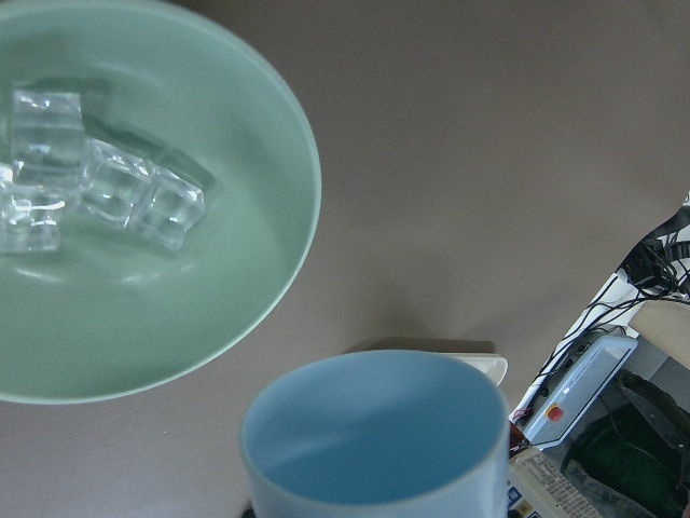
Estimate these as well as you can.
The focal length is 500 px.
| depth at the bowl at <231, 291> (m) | 0.228 |
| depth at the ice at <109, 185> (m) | 0.197 |
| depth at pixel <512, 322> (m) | 0.474 |
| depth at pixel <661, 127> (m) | 0.411 |
